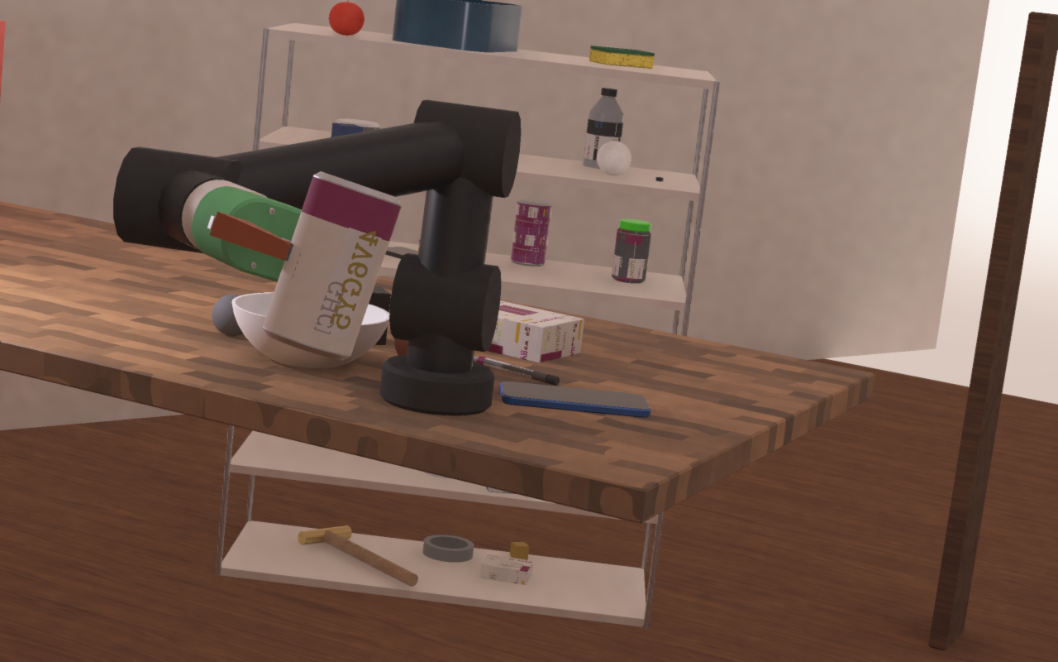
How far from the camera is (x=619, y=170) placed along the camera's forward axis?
12.017ft

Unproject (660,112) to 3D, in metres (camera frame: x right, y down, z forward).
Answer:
(0.378, -0.631, 5.785)

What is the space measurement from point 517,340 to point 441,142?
1.233 ft

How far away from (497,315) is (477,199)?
122mm

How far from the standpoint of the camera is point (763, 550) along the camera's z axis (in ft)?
14.086

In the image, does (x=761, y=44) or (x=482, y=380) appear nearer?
(x=482, y=380)

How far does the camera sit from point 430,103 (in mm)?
1826

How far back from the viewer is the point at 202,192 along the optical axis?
61.81 inches

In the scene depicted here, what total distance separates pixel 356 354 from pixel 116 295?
0.383 metres

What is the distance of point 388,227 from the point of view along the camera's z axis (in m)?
1.416

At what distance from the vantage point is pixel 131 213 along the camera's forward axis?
5.337ft

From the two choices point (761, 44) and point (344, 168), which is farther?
point (761, 44)

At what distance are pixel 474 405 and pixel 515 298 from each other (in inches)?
146.58

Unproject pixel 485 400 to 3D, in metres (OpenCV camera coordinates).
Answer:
(-0.040, 0.064, 1.845)

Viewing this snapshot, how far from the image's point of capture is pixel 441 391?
1.815m

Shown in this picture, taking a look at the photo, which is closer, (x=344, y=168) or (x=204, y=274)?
(x=344, y=168)

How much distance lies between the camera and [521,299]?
5568mm
